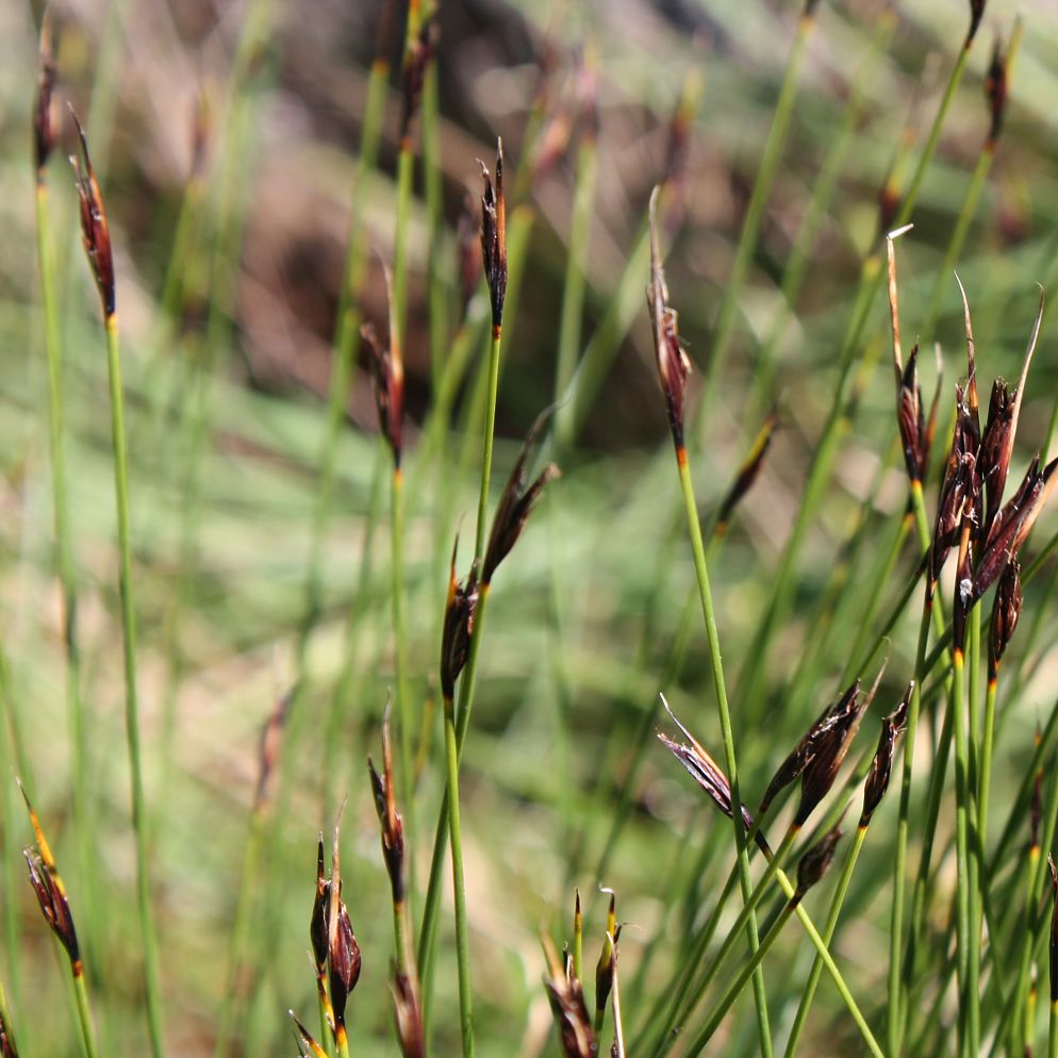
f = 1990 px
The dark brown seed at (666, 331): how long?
22 millimeters.

